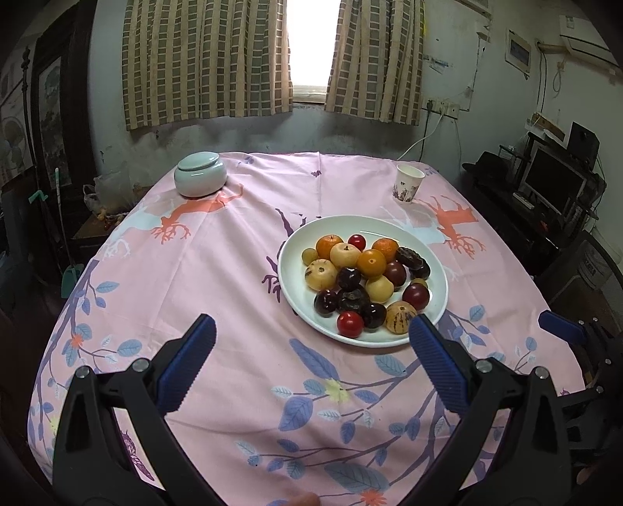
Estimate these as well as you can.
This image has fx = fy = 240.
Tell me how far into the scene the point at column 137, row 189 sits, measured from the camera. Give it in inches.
44.5 in

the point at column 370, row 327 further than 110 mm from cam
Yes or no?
yes

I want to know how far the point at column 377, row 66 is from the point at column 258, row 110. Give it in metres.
0.564 m

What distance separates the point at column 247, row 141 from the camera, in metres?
1.125 m

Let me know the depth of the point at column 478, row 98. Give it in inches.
36.8 in

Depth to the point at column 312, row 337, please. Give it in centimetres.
28.0 cm

